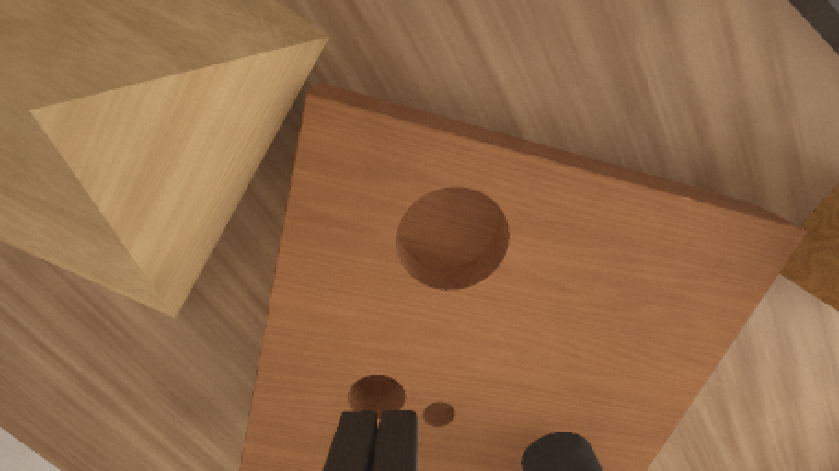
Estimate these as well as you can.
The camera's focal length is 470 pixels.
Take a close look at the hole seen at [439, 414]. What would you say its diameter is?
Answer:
0.6in.
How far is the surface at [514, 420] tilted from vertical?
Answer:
90°.
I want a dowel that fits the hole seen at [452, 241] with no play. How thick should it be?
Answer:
1.7in.
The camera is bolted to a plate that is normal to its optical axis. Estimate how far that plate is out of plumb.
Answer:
65°.
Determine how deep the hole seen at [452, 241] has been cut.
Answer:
0.7in.
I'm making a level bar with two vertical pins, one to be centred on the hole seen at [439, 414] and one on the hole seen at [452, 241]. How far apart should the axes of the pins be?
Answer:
3.3in.
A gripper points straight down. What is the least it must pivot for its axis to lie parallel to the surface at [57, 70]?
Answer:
0°.
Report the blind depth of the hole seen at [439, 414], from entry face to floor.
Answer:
0.3in.
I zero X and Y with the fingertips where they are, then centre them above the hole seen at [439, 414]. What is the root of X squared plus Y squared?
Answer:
2.9in.
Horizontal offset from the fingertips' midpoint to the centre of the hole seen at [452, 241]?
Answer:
1.2in.
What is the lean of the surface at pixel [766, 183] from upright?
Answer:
90°.
